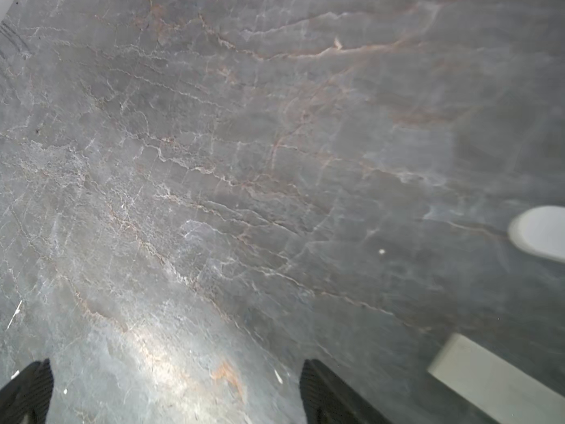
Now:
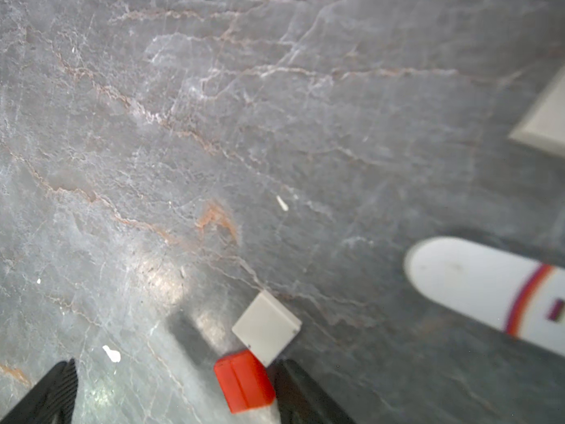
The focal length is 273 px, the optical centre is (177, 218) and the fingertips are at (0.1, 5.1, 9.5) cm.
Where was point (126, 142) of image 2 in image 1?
[159, 291]
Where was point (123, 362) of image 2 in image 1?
out of view
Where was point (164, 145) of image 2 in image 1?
[189, 303]
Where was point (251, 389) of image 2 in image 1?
out of view
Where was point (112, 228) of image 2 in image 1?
[139, 359]
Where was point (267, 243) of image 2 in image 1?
[266, 406]
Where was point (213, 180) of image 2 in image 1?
[226, 343]
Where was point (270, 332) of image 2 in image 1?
out of view
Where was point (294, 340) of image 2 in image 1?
out of view
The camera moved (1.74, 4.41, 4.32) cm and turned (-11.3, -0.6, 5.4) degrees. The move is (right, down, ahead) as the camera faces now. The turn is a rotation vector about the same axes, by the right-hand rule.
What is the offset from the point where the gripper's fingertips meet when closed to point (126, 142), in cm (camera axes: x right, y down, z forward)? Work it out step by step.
In image 1: (159, 291)
Lens distortion: small, but non-square pixels can throw off triangulation
Estimated depth ≈ 13.3 cm
Right of the camera ≈ -2.4 cm
Down from the camera ≈ -3.4 cm
Offset = (right, down, depth) − fingertips = (-2.4, -3.4, 13.3) − (0.1, 5.1, 9.5) = (-2.5, -8.5, 3.8) cm
Is that point where the fingertips would close? no
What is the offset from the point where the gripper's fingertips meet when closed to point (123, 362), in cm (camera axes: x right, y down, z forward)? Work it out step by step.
In image 1: out of view, so can't triangulate
Estimated depth ≈ 13.3 cm
Right of the camera ≈ -2.6 cm
Down from the camera ≈ 6.6 cm
Offset = (right, down, depth) − fingertips = (-2.6, 6.6, 13.3) − (0.1, 5.1, 9.5) = (-2.7, 1.5, 3.8) cm
Is that point where the fingertips would close? no
